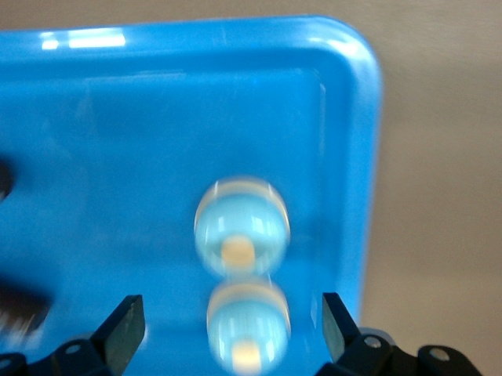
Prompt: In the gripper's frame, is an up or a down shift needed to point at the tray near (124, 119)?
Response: up

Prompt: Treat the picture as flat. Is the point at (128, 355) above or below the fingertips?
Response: below

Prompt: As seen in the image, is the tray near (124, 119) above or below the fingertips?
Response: above

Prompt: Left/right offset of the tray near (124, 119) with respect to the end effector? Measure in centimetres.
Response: 7.1 centimetres left

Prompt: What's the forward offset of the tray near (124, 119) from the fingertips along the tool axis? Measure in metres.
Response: about 0.041 metres

